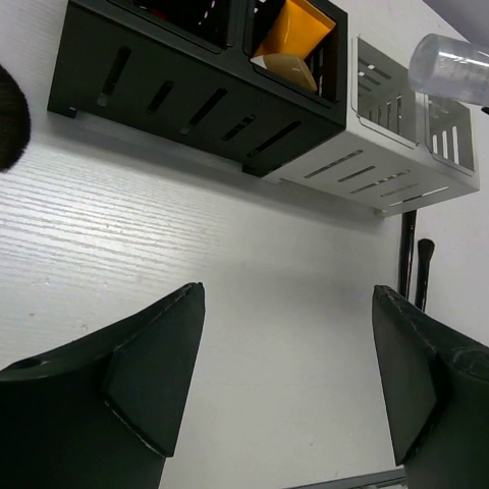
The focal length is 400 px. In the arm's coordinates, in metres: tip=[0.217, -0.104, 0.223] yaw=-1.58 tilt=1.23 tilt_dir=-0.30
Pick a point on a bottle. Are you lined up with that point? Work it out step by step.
Bottle: at (472, 69)
Spot straight below the gripper: (126, 319)
Offset right in the image ≈ 0.166 m
Offset up in the image ≈ 0.178 m
Image right, in the arm's axes = (cos(yaw), sin(yaw)) = (cos(-1.58), sin(-1.58)) = (-0.009, -1.000)
Image up, in the arm's axes = (-sin(yaw), cos(yaw)) = (1.000, -0.009)
Move = offset right * image right + offset up * image up = 0.166 * (-0.009, -1.000) + 0.178 * (1.000, -0.009) = (0.177, -0.168) m
Target = tip + move = (0.217, -0.104) + (0.177, -0.168) = (0.394, -0.272) m
Distance to move = sqrt(0.177^2 + (-0.168)^2) = 0.244 m
Lined up (within 0.02 m)? 0.244 >= 0.02, so no
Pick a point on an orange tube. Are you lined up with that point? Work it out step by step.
Orange tube: at (293, 35)
Spot straight below the gripper: (126, 319)
Offset right in the image ≈ 0.069 m
Offset up in the image ≈ 0.216 m
Image right, in the arm's axes = (cos(yaw), sin(yaw)) = (cos(-1.58), sin(-1.58)) = (-0.009, -1.000)
Image up, in the arm's axes = (-sin(yaw), cos(yaw)) = (1.000, -0.009)
Move = offset right * image right + offset up * image up = 0.069 * (-0.009, -1.000) + 0.216 * (1.000, -0.009) = (0.215, -0.071) m
Target = tip + move = (0.217, -0.104) + (0.215, -0.071) = (0.432, -0.175) m
Distance to move = sqrt(0.215^2 + (-0.071)^2) = 0.226 m
Lined up (within 0.02 m)? 0.226 >= 0.02, so no
